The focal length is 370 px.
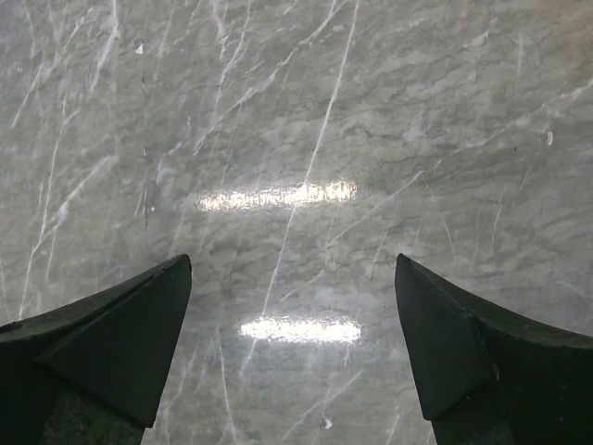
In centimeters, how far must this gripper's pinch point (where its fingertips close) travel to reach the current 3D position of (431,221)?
15.1

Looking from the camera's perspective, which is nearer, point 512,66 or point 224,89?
point 512,66

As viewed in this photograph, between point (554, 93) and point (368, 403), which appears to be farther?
point (368, 403)

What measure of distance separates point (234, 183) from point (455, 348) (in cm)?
25.7

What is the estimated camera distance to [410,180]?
26.9cm

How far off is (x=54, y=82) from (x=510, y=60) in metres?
0.447

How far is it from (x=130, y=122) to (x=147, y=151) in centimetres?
3.8

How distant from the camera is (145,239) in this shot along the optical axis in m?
0.351

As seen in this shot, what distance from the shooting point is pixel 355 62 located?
285mm

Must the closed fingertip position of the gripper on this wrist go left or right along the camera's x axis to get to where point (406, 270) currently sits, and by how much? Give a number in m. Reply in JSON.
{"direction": "right", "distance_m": 0.043}

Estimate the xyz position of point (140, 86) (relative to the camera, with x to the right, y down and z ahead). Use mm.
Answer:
(-162, -132, 357)

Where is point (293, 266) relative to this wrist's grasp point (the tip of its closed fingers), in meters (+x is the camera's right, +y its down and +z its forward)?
(-0.003, 0.019, 0.149)

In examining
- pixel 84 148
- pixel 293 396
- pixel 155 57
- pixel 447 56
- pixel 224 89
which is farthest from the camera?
pixel 84 148

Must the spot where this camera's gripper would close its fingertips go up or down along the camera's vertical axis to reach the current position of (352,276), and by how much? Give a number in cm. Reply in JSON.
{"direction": "down", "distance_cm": 2.5}

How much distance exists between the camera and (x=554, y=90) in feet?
0.784

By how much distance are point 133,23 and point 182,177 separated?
170mm

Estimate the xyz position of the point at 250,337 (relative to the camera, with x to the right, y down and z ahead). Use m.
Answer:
(-0.045, 0.100, 0.310)

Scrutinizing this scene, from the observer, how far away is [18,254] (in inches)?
16.21

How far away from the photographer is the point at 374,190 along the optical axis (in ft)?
0.910

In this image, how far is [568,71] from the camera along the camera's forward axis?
0.777 feet

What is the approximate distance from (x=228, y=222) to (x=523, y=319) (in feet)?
0.867

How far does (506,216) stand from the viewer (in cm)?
24.7

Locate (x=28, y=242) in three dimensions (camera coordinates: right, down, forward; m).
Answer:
(-0.312, 0.024, 0.407)

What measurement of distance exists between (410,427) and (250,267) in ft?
0.567

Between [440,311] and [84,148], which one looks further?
[84,148]

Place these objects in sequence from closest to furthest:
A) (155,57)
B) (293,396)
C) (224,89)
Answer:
(293,396), (224,89), (155,57)

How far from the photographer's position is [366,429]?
0.903 ft
